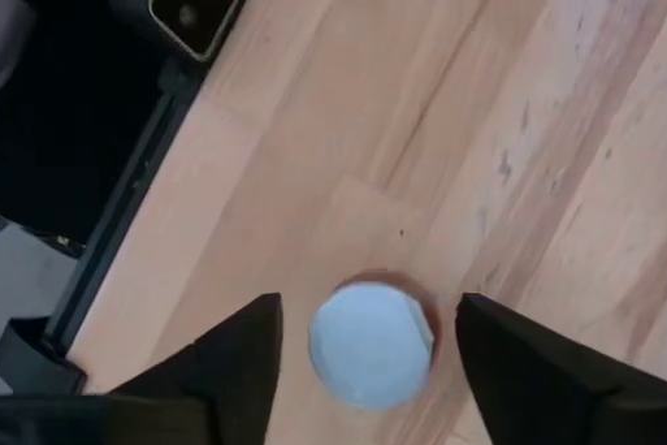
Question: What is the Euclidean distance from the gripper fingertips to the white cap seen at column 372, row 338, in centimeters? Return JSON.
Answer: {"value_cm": 2}

